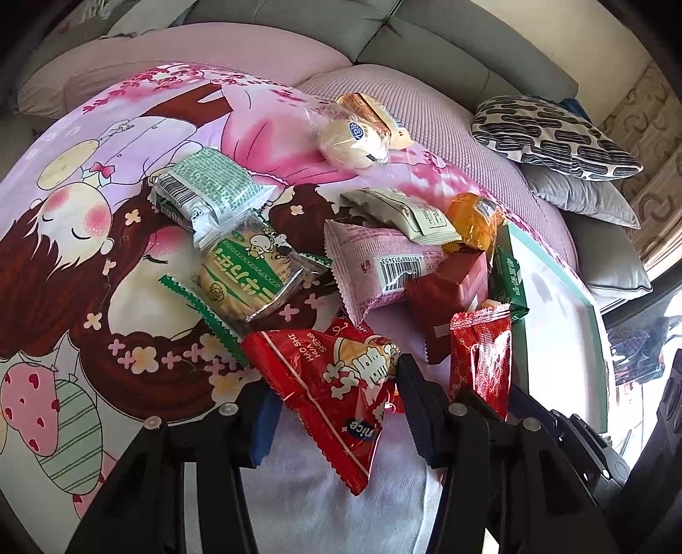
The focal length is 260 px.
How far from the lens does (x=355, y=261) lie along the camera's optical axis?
0.473 ft

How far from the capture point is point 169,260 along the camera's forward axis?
5.26 inches

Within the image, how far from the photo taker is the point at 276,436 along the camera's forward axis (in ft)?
0.381

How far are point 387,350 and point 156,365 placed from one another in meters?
0.115

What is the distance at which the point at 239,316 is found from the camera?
121mm

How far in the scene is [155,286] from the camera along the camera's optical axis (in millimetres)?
124

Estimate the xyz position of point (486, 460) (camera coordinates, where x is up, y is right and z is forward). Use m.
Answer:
(-0.045, 0.040, 0.052)

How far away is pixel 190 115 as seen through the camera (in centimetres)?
17.4

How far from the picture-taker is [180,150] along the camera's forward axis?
0.157 m

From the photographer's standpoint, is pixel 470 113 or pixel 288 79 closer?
pixel 288 79

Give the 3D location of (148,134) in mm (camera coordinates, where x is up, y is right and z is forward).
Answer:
(136, -163, 147)

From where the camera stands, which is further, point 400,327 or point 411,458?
point 400,327

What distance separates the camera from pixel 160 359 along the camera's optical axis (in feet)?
0.361

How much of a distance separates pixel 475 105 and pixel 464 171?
573mm

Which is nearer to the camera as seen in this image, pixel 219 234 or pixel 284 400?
pixel 284 400

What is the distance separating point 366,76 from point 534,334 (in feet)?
1.881

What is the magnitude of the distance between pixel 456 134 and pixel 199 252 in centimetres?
46.7
